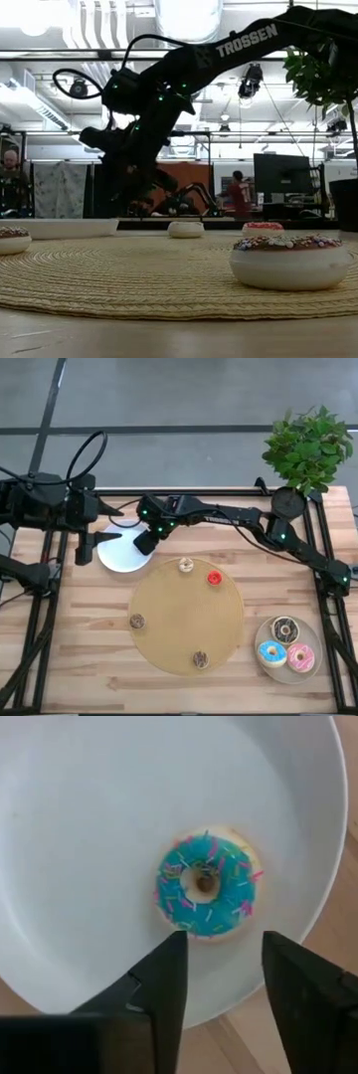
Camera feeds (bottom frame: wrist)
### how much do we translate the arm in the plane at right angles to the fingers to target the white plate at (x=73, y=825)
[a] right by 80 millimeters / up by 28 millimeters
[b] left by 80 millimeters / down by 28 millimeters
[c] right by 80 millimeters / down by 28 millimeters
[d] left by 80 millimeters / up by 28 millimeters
[d]

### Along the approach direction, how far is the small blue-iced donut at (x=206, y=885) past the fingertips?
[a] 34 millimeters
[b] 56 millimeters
[a]

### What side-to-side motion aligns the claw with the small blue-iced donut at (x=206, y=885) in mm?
left by 8 millimeters

